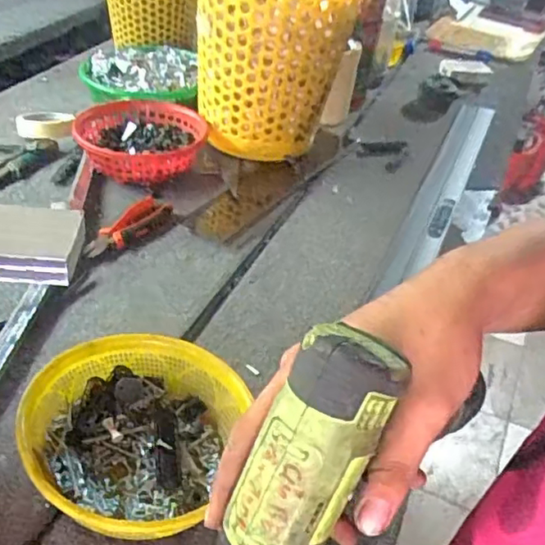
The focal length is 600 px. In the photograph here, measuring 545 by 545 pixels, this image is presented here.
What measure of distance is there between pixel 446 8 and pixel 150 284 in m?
1.436

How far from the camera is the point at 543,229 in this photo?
37.7cm

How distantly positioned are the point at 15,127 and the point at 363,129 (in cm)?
58.7

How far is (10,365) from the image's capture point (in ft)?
1.817

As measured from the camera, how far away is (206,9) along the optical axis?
85.4 cm

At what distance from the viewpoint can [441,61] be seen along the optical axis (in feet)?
4.652

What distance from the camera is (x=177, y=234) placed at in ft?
2.545

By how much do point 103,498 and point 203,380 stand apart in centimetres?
13.8

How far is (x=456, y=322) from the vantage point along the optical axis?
311 mm

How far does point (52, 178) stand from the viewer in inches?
33.76

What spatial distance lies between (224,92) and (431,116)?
18.08 inches

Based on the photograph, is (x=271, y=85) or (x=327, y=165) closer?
(x=271, y=85)

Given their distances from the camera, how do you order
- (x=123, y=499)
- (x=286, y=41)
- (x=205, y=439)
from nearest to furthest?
(x=123, y=499), (x=205, y=439), (x=286, y=41)

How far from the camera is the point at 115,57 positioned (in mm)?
991

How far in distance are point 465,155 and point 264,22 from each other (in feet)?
1.448

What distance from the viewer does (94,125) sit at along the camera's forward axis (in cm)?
90.3

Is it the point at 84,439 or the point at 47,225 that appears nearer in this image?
the point at 47,225

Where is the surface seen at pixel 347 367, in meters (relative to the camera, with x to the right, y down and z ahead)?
(0.030, 0.040, 0.249)

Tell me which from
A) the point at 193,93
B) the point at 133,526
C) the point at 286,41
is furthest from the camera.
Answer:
the point at 193,93

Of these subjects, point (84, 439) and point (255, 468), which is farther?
point (84, 439)

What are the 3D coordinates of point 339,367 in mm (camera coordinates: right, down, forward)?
(27, 40, 250)

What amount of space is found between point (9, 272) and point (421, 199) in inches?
27.07

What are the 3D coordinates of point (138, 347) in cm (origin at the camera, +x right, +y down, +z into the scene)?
(-12.0, 6.7, 52.0)
